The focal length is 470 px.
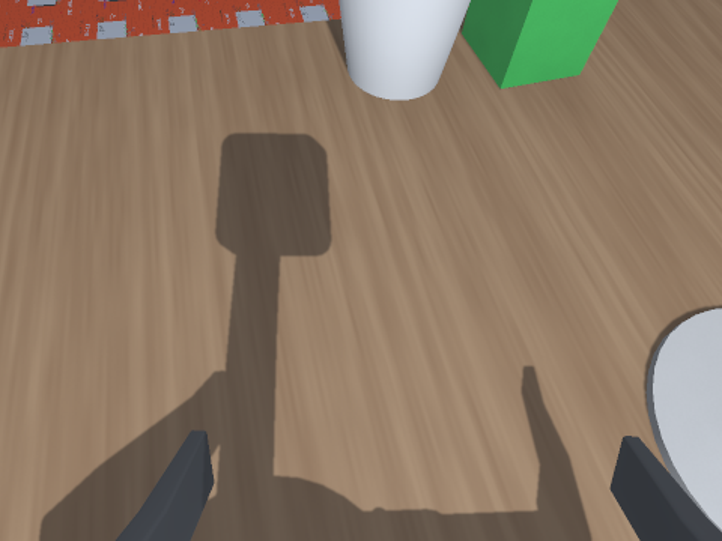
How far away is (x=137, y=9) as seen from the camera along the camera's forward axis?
1.502 metres

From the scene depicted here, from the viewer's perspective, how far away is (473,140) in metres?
0.233

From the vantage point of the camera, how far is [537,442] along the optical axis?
159 mm

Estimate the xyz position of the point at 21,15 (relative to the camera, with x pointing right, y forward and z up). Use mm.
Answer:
(-1031, 1453, 775)

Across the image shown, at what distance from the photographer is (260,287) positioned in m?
0.184

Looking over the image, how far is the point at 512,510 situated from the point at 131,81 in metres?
0.255

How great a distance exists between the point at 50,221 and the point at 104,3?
5.565 feet

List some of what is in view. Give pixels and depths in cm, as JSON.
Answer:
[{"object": "block", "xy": [534, 36], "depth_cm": 23.0}]

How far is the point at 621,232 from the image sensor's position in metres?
0.208

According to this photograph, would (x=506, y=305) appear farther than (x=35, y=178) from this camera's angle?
No

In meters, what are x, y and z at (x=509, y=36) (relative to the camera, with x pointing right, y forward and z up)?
(0.075, 0.235, 0.118)

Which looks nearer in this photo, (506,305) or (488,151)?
(506,305)

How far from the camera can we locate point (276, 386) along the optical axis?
0.165m

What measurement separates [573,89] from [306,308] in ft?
0.644

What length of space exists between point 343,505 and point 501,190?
0.149 m

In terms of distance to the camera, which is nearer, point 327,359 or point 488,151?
point 327,359

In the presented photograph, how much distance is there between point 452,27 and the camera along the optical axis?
0.703ft

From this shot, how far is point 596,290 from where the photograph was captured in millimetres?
192
